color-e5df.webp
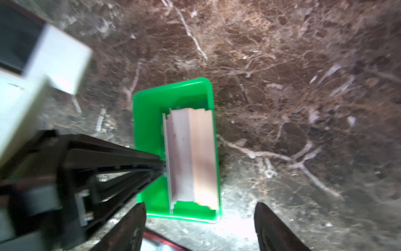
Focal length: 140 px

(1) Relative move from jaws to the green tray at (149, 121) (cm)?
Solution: Looks like 6.0cm to the left, 1.7cm up and 10.2cm forward.
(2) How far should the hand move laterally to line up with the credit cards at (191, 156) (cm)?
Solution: Maybe 0.6cm to the left.
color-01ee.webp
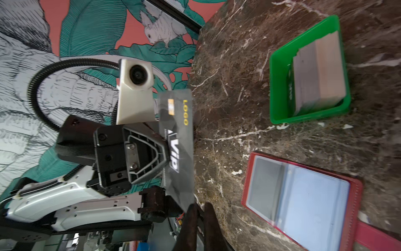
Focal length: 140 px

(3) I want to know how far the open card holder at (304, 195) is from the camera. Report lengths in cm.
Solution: I'd say 19.8cm.
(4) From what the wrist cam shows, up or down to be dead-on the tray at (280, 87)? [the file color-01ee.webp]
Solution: I'd say up.
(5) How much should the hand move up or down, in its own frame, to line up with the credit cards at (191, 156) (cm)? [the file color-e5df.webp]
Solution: I'd say 0.6cm up.
